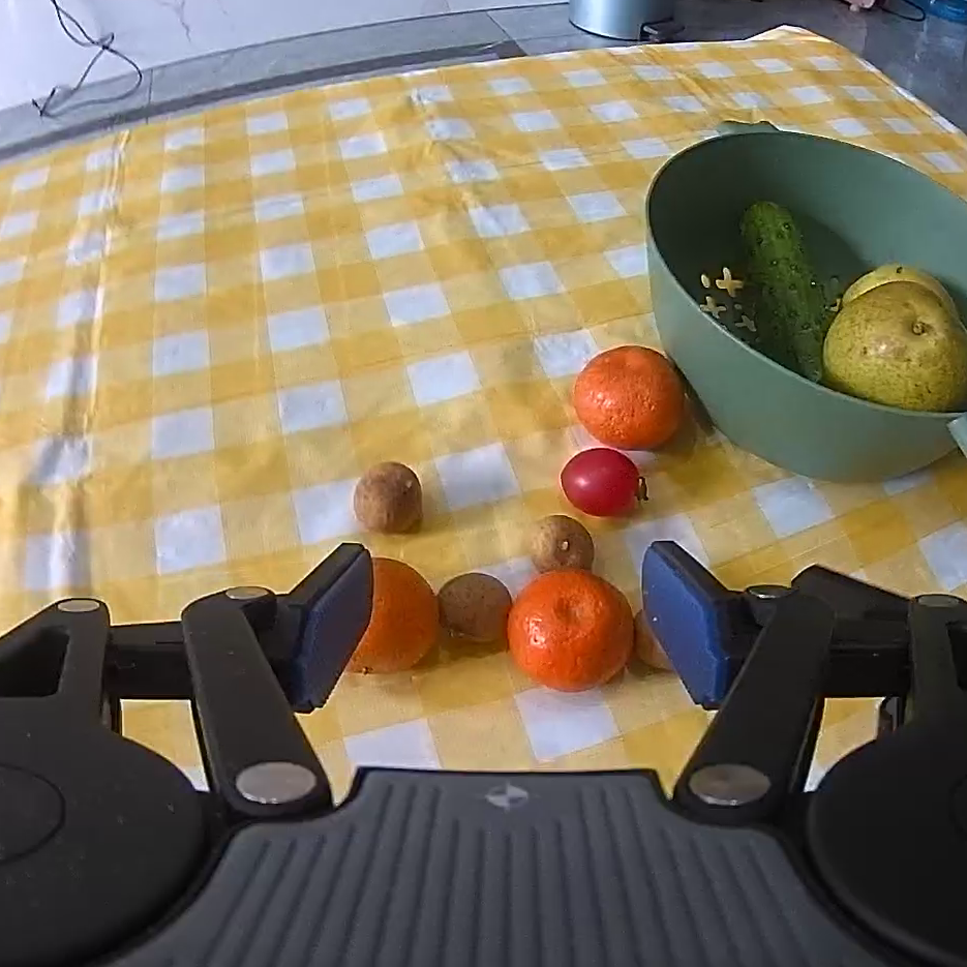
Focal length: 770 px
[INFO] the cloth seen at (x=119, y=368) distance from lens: 357 millimeters.
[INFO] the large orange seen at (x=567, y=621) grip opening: 41 millimeters.
